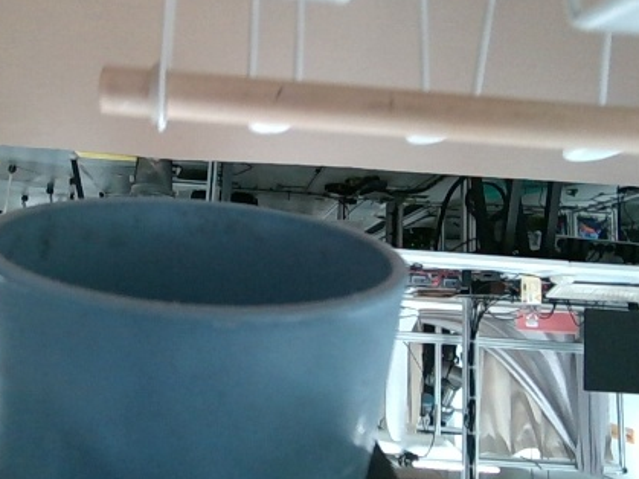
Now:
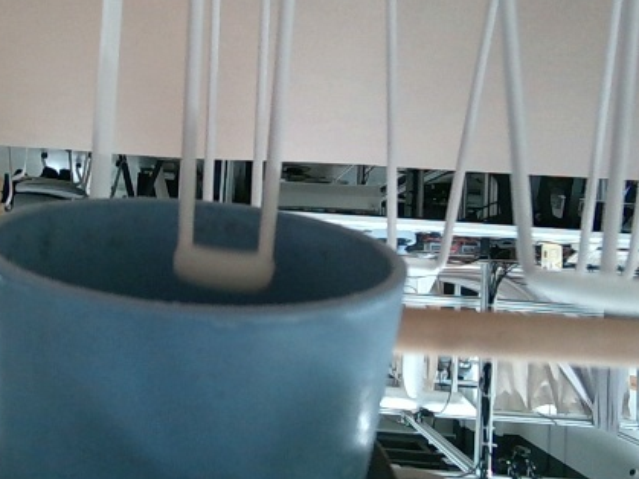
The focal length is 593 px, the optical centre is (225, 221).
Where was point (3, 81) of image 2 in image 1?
[15, 54]
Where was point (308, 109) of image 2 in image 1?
hidden
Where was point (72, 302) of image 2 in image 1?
on the gripper
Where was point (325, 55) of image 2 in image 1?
[332, 17]
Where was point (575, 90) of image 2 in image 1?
[563, 61]
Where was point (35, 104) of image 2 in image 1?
[42, 86]
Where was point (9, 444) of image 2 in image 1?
on the gripper
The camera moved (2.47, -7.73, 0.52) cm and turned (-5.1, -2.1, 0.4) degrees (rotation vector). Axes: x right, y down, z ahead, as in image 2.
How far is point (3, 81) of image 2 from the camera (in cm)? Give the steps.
Same point in image 1: (15, 54)
Lens distortion: small
Without the rotation = (15, 54) rotated by (5.1, 2.1, -0.4) degrees = (32, -1)
Disparity in y = -1 − 81 = -82 px
Pixels from centre = -1 − 221 = -222 px
Depth = (focal length × move down − pixels from centre × move ahead) / disparity = (593 × (-7.73) − (-222) × 0.52) / (-82) = (-4583.89 − (-115.44)) / (-82) = -4468.45 / (-82) = 54.5 cm
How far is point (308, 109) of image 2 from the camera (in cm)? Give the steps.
Same point in image 1: hidden, so can't triangulate
Estimated depth ≈ 57.5 cm
